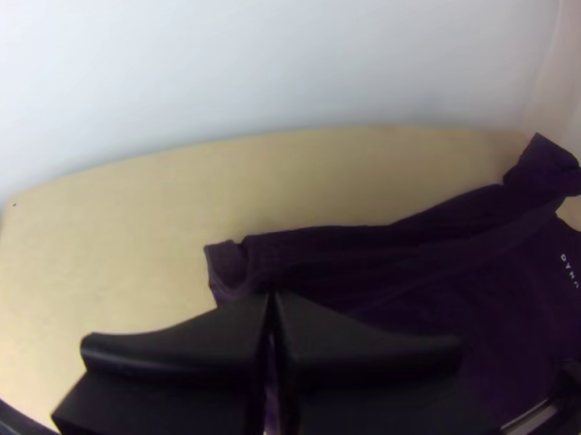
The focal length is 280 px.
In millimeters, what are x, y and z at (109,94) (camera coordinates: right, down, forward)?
(-272, -191, 329)

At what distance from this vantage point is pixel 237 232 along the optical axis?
25.6cm

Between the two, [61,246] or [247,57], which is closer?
[61,246]

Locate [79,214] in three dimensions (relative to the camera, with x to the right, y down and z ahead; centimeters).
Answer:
(-23.4, -0.4, 24.5)

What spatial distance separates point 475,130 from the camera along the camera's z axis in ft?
1.646

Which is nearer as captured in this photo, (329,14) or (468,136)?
(329,14)

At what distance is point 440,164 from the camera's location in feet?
1.243

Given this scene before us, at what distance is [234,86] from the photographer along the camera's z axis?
40.5 centimetres

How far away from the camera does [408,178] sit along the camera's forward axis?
1.122 feet

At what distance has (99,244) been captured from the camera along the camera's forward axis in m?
0.226

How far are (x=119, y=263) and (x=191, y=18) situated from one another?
1.091 ft

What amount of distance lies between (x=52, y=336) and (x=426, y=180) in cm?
45.9

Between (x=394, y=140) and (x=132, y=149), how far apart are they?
1.409ft

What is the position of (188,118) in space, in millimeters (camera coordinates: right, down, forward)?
(-165, -164, 415)

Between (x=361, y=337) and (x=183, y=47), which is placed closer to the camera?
(x=361, y=337)

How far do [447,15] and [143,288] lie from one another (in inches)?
27.23

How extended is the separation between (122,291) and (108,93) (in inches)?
12.35

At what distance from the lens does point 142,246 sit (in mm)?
233

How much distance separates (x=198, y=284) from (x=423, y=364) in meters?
0.205

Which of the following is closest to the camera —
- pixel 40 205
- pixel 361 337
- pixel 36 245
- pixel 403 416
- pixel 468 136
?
pixel 403 416

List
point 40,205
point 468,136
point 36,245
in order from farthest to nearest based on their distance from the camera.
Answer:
point 468,136 → point 40,205 → point 36,245

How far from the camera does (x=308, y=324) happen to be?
0.207ft

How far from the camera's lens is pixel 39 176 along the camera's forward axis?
0.349 meters
